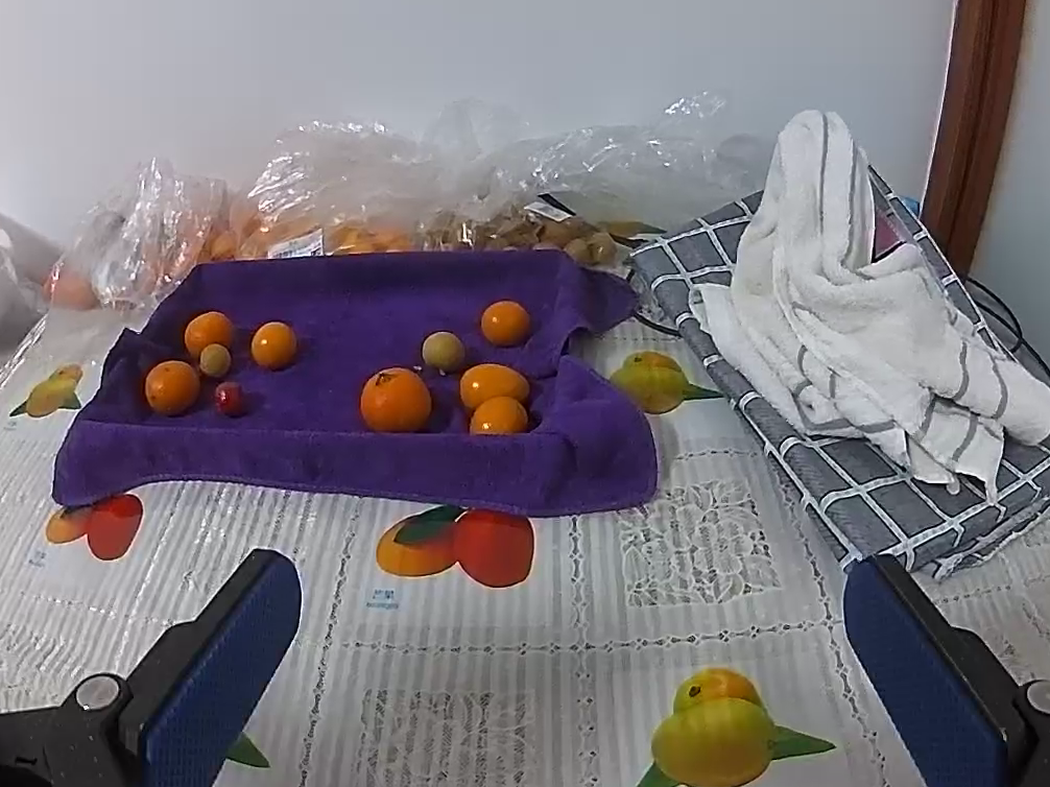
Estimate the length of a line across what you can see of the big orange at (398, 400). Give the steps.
Physical span ≈ 4.5 cm
Edge pixels: (359, 400), (433, 400)
Apparent span = 433 - 359 = 74 px
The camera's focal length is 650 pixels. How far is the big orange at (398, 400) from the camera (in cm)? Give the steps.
Depth = focal length * physical span / apparent span = 650 * 4.5 / 74 = 39.5 cm
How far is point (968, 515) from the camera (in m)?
0.299
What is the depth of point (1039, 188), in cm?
46.7
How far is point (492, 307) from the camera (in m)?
0.443
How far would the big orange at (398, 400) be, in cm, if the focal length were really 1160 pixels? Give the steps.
Depth = focal length * physical span / apparent span = 1160 * 4.5 / 74 = 70.5 cm
